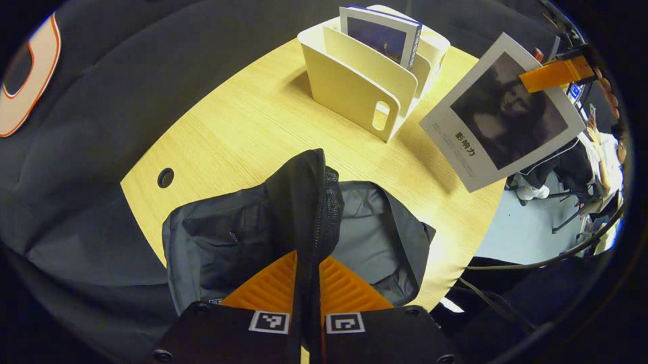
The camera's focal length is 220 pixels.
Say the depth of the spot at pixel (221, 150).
45.8 cm
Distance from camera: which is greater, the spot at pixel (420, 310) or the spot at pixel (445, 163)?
the spot at pixel (445, 163)
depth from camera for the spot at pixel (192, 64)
38.8 cm
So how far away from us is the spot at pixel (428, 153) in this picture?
43.9 cm
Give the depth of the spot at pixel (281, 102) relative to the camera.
50.4 cm
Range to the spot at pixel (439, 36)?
38.7 cm
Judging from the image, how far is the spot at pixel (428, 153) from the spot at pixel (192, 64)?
62.9 cm
